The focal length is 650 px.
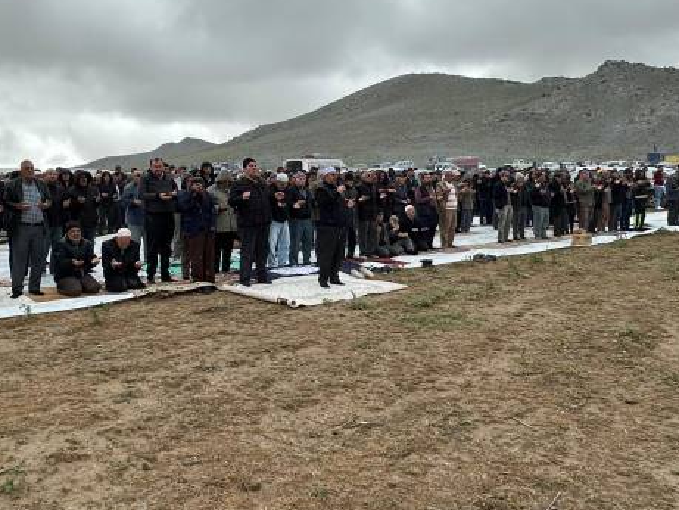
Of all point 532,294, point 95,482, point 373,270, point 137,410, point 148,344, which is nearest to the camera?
point 95,482

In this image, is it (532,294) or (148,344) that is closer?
(148,344)

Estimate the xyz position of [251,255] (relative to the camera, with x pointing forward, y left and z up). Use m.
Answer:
(11.28, 1.60, -0.01)

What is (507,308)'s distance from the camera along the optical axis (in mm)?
9804

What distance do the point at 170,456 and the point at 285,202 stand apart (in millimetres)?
8261

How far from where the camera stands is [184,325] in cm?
863

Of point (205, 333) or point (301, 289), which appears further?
point (301, 289)

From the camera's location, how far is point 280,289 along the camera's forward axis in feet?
35.9

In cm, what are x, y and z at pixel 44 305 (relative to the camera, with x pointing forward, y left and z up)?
(958, 454, -78)

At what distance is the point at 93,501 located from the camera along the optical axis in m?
4.05

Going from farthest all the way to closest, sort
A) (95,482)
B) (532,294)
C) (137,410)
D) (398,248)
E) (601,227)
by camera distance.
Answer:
(601,227), (398,248), (532,294), (137,410), (95,482)

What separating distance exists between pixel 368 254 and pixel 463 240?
5139 mm

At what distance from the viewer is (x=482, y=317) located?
9.18 m

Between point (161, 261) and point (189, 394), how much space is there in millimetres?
6559

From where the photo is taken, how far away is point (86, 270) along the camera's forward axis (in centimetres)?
1077

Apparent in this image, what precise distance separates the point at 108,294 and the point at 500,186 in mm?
12257

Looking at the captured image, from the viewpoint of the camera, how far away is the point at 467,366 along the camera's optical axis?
7010 mm

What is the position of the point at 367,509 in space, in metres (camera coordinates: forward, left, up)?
(4.14, -0.15, -1.57)

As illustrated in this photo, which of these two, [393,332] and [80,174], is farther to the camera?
[80,174]

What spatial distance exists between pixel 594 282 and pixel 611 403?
6545 mm

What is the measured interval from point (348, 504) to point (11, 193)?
8.21 metres

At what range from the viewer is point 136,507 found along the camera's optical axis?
4008 millimetres

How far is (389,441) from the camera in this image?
5133 mm
